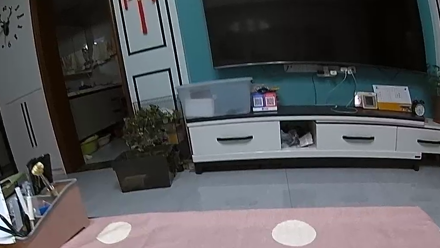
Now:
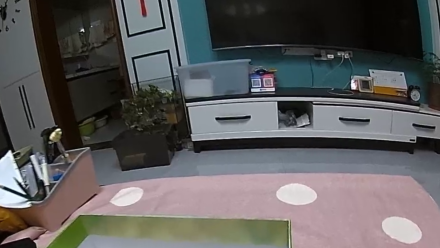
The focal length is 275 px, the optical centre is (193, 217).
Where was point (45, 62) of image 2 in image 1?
[46, 79]
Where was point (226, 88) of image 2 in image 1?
[228, 108]
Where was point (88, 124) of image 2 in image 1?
[90, 143]
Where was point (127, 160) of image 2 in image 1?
[127, 181]
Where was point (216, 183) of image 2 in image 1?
[208, 219]
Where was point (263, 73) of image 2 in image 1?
[265, 91]
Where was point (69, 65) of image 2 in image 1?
[72, 82]
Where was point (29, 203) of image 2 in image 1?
[12, 238]
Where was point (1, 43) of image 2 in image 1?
[4, 59]
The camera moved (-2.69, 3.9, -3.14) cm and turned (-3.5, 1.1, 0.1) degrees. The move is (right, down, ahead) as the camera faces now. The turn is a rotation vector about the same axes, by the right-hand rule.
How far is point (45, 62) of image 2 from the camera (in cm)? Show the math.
Same point in image 1: (46, 79)
Lens distortion: too large to triangulate
Depth by eye ≈ 202.2 cm
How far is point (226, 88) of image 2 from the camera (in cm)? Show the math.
Same point in image 1: (228, 108)
Lens distortion: too large to triangulate
Depth by eye ≈ 165.4 cm
